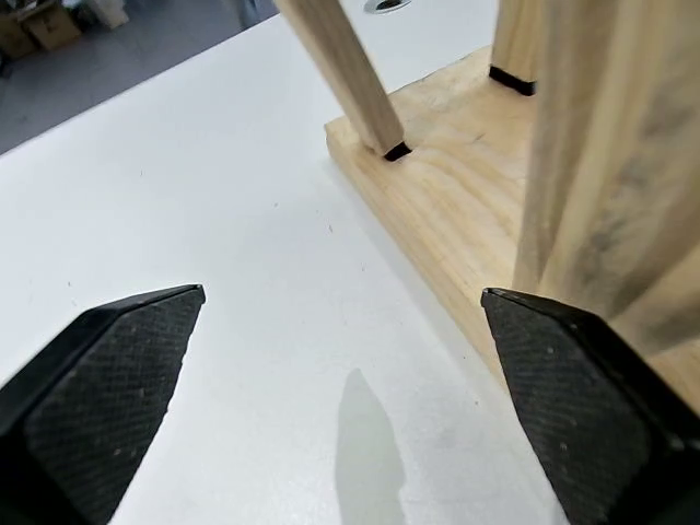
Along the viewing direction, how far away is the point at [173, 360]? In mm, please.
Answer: 83 mm from the camera.
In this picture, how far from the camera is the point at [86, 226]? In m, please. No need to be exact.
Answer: Roughly 0.26 m from the viewpoint.
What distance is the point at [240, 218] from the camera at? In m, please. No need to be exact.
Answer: I'd estimate 0.23 m.
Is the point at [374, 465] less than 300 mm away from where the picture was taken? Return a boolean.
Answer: True
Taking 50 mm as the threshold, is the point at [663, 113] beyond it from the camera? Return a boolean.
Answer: True
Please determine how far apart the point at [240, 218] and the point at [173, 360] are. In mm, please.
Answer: Best guess: 159 mm.
